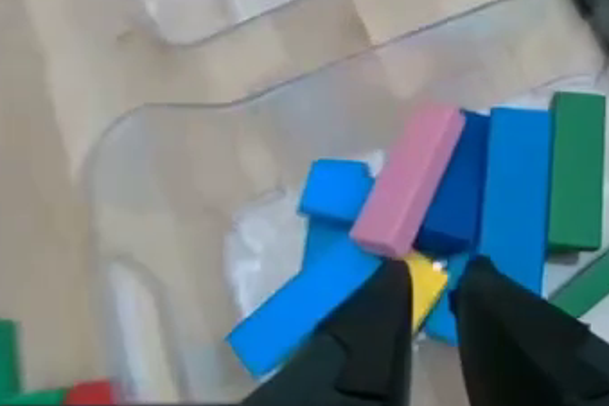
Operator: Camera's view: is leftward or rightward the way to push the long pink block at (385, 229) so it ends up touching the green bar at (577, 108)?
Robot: rightward
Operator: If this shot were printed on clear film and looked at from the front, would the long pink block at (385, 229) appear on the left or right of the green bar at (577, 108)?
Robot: left
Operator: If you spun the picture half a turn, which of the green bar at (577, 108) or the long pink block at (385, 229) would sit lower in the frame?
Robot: the green bar
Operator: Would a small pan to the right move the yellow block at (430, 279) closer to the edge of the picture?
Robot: no
